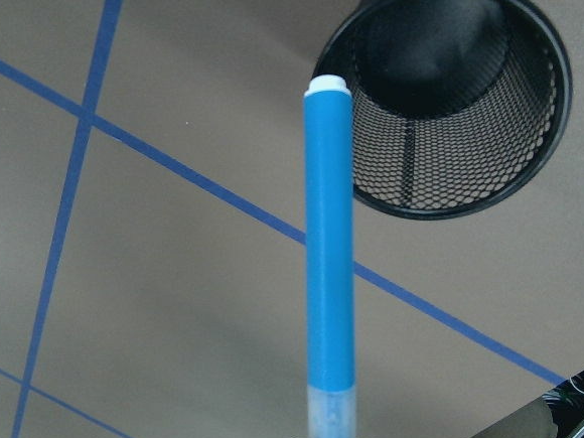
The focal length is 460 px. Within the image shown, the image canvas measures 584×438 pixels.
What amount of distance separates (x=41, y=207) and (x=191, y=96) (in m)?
0.18

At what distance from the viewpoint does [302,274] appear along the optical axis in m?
0.36

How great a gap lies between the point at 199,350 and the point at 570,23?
38.5cm

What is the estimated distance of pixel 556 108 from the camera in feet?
0.53

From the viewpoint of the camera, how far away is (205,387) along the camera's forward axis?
0.48m

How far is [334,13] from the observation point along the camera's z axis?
249 millimetres

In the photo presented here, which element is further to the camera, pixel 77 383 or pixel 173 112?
pixel 77 383

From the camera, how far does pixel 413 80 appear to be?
10.24 inches

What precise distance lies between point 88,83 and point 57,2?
0.05 m

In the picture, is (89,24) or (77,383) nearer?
(89,24)

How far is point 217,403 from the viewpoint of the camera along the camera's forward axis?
489mm

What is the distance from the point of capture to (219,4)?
0.854 ft

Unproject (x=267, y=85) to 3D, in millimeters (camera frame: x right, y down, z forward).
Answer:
(-15, -81, 280)

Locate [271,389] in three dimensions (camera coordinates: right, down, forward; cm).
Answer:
(-2.0, 16.6, 45.5)

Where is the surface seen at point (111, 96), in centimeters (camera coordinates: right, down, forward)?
(-12.1, -8.2, 30.9)

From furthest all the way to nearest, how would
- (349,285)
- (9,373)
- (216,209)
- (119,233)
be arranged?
1. (9,373)
2. (119,233)
3. (216,209)
4. (349,285)

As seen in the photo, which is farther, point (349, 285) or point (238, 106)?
point (238, 106)

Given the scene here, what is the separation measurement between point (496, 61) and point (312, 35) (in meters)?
0.10

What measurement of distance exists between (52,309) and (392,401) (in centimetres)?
33.9

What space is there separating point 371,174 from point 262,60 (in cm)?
11.1

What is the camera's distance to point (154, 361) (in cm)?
47.3

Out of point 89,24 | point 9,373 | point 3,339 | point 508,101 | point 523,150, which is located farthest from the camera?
point 9,373

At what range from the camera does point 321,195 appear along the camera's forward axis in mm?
128
